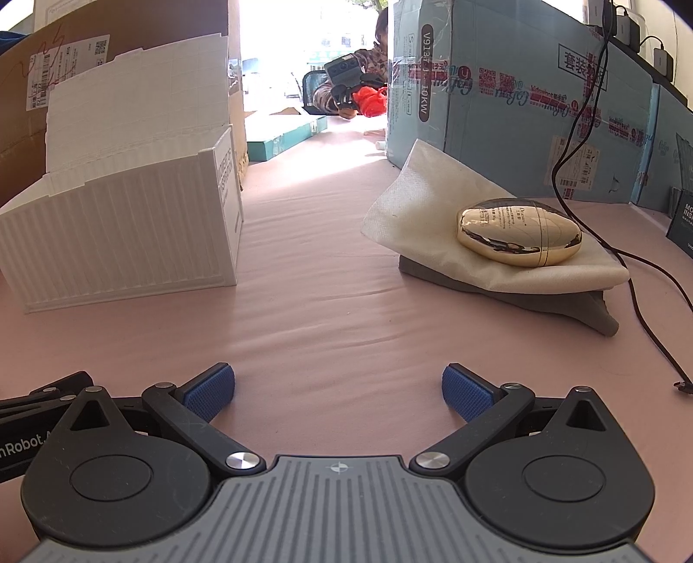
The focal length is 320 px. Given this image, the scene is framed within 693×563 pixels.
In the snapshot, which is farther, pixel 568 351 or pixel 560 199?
pixel 560 199

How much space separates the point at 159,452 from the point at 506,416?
8.1 centimetres

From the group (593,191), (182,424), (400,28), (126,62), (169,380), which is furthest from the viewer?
(593,191)

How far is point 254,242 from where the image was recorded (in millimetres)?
272

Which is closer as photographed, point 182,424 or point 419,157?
point 182,424

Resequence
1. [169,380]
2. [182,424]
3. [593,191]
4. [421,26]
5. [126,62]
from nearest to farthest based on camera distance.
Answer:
[182,424] → [169,380] → [126,62] → [421,26] → [593,191]

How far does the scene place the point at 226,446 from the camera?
0.203ft

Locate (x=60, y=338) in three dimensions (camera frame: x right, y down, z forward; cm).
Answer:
(-20.6, 3.7, 17.4)

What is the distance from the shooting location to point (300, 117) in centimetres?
69.2

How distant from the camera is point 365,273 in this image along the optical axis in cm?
23.4

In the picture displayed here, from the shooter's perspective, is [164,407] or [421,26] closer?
[164,407]

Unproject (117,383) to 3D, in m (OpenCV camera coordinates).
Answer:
(-0.126, 0.054, 0.150)

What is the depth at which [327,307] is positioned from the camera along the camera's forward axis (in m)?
0.204

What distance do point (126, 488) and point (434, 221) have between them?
23.0 centimetres

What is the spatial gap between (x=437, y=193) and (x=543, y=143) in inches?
10.31

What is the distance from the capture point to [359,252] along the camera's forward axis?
25.9cm

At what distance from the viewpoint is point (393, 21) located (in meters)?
0.330

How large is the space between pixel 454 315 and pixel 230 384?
0.461 feet

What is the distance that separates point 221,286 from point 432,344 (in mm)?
148

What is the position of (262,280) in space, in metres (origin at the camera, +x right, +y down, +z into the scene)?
(-0.053, -0.006, 0.228)

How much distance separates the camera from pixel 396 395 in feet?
0.498

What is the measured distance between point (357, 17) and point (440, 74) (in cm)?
375.6

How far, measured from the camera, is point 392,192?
23.5cm
